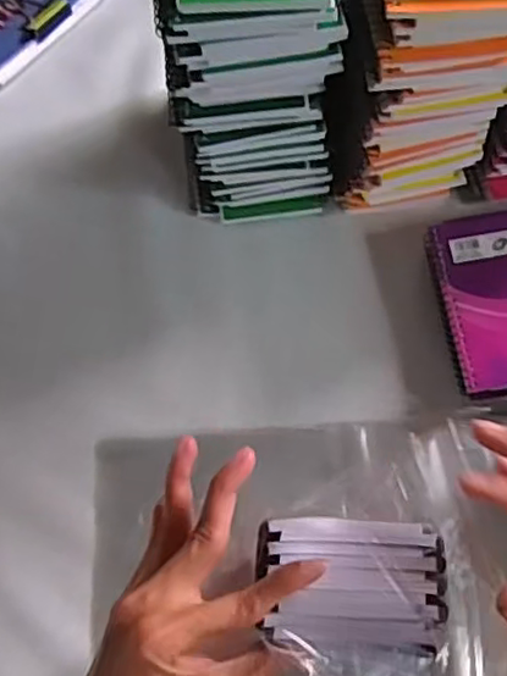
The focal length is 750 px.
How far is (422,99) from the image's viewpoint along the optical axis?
457 mm

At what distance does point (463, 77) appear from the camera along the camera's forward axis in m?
0.440

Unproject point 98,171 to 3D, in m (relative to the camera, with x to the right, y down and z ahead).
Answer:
(-0.124, -0.135, 0.618)

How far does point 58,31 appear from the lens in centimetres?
67.0

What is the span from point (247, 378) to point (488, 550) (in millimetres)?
210

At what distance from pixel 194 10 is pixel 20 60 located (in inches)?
13.27

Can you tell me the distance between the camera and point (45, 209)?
60.8 centimetres

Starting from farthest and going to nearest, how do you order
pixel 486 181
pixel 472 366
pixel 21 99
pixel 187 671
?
pixel 21 99 → pixel 486 181 → pixel 472 366 → pixel 187 671

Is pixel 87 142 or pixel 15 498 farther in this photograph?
pixel 87 142

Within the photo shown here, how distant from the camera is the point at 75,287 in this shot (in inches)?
23.15

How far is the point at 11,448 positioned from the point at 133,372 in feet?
0.321

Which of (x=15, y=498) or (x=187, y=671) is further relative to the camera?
(x=15, y=498)

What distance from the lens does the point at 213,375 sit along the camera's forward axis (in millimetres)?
574

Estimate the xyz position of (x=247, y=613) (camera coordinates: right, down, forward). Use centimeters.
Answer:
(-0.2, 13.1, 36.9)

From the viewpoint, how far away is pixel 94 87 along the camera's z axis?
2.126 feet

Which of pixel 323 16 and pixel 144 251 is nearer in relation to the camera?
pixel 323 16

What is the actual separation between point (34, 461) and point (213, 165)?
24.4 cm

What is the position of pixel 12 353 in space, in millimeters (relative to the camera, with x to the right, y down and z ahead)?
(-174, 10, 573)

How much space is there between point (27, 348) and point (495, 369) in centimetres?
34.0

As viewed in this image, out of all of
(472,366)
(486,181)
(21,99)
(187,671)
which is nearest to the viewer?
(187,671)

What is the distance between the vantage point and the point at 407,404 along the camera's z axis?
0.543m

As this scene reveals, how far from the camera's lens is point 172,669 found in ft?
1.201

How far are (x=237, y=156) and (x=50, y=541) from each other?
294mm
